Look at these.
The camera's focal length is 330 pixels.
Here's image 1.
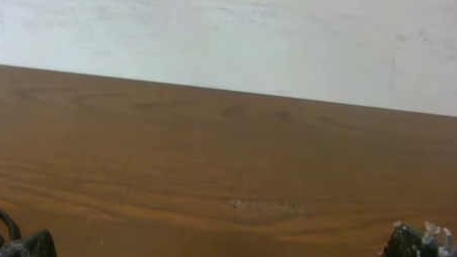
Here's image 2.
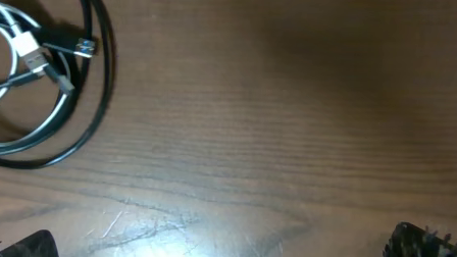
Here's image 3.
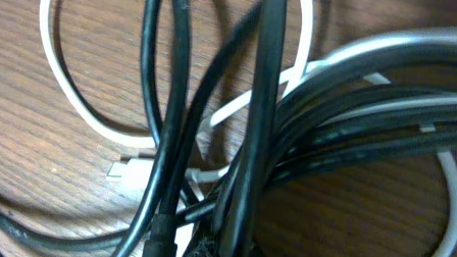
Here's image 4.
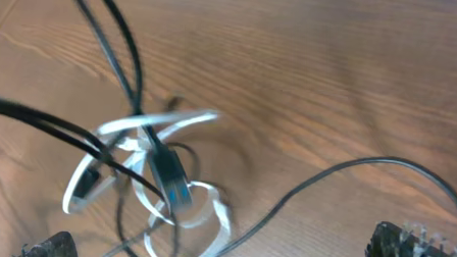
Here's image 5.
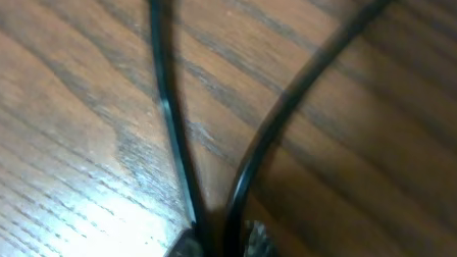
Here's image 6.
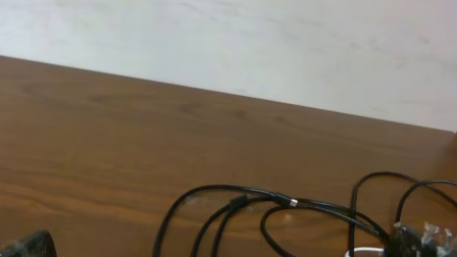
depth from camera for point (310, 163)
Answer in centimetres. 47.4 cm
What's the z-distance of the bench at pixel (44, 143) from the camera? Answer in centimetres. 38.5 cm
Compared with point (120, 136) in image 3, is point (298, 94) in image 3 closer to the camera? yes
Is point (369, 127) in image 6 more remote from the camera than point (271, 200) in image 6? yes
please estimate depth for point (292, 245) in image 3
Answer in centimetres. 10.2 cm
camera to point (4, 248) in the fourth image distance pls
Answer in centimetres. 47.4 cm
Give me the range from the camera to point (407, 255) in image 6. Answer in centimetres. 8.0 cm
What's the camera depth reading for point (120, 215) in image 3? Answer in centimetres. 11.6 cm
